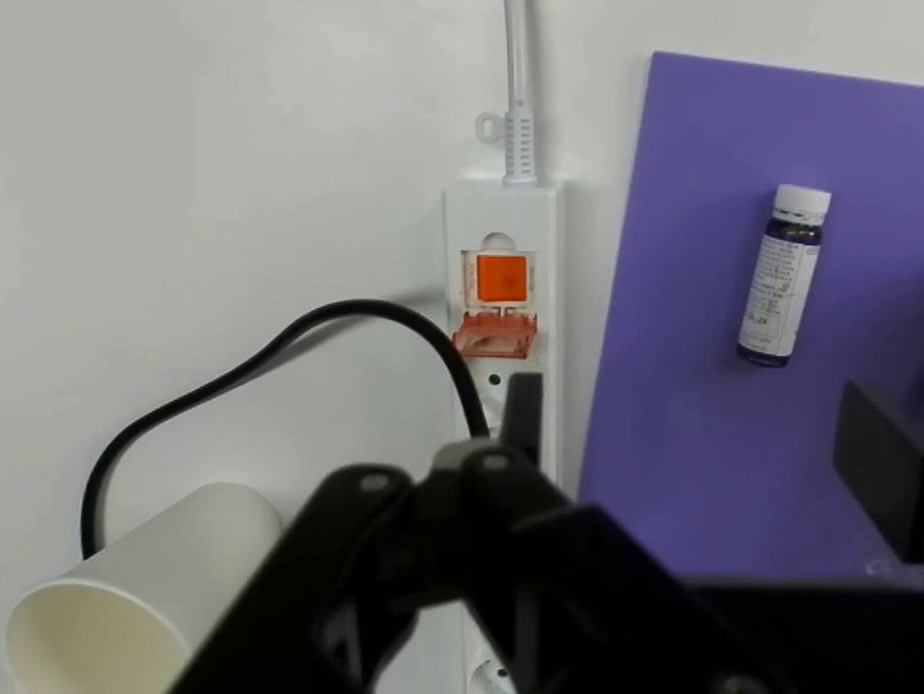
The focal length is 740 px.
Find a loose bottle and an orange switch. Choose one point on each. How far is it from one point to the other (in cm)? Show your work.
Loose bottle: pixel (779, 289), depth ≈ 31.9 cm
Orange switch: pixel (502, 276), depth ≈ 31.9 cm
Difference across the image ≈ 11.9 cm
Depth difference = 31.9 - 31.9 = 0.0 cm
Distance = √(difference across the image² + depth difference²) = √(11.9² + 0.0²) = 11.9 cm
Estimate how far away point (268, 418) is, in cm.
39.6
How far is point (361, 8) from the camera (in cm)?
32.9
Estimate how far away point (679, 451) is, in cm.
37.2
